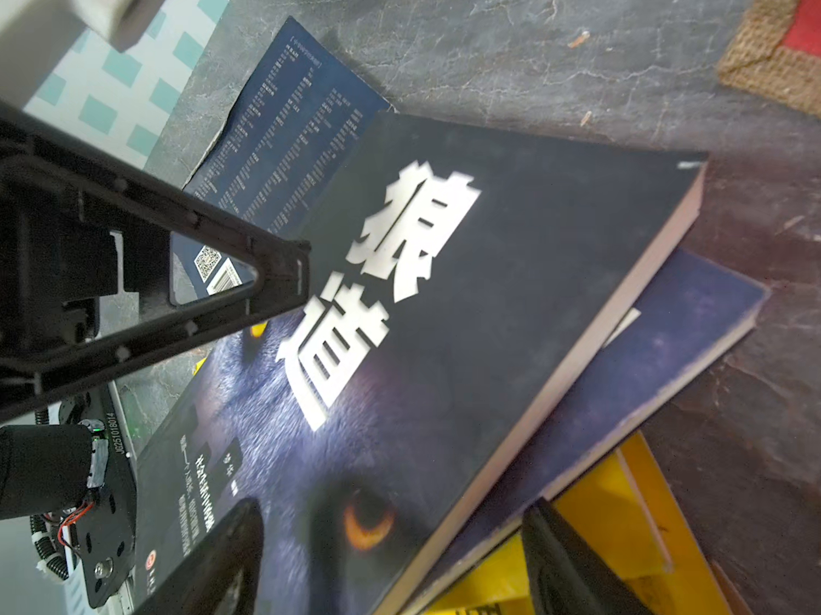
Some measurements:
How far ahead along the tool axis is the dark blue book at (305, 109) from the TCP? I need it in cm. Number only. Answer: 22.2
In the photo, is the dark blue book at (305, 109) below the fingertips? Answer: no
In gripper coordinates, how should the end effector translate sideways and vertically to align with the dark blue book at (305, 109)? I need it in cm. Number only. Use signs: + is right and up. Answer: -6.3, 9.4
